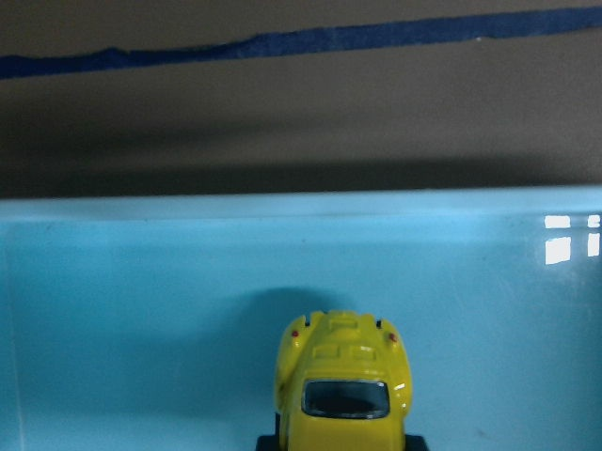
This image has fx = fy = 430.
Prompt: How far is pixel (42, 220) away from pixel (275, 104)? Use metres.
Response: 0.113 meters

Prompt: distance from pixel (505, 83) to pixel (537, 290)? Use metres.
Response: 0.085 meters

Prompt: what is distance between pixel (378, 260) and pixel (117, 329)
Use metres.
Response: 0.120 meters

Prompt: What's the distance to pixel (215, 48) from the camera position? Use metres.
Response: 0.184 meters

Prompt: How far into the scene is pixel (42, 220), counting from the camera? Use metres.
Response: 0.189 meters

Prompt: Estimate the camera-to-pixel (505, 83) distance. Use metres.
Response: 0.174 meters

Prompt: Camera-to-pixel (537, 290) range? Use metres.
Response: 0.176 meters

